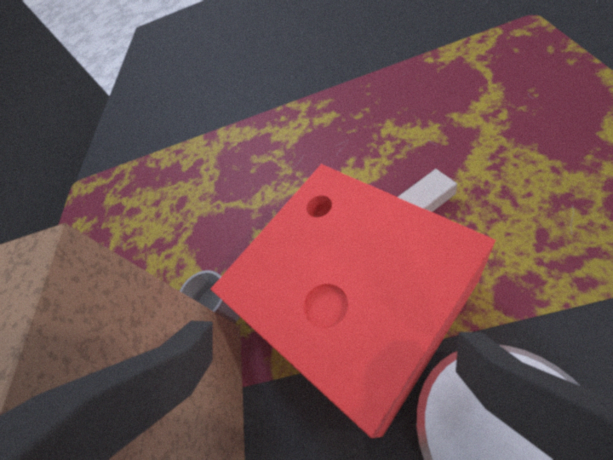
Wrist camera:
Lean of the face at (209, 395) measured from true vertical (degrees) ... 0°
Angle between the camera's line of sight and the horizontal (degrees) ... 55°
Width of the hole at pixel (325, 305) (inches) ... 1 inch
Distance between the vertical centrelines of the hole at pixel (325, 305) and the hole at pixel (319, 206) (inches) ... 3 inches
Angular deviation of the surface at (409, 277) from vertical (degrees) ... 90°
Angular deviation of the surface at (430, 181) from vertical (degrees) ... 90°
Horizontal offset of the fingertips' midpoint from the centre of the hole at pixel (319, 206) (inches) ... 4 inches
